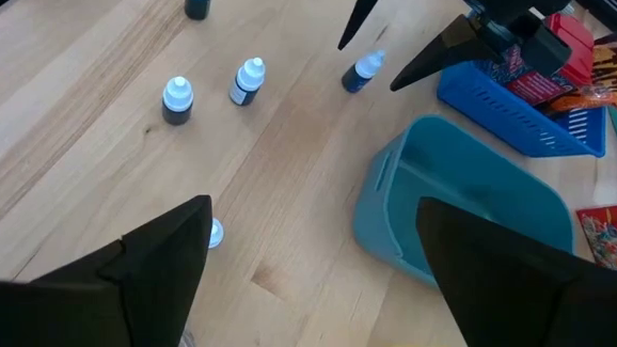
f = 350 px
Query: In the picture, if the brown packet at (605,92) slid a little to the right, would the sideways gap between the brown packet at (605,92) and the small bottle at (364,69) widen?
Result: Yes.
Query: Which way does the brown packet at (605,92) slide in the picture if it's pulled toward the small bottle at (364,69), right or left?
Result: Left.
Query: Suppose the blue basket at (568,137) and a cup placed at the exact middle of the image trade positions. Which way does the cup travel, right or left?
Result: Right.
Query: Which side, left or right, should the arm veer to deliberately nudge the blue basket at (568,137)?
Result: Right.
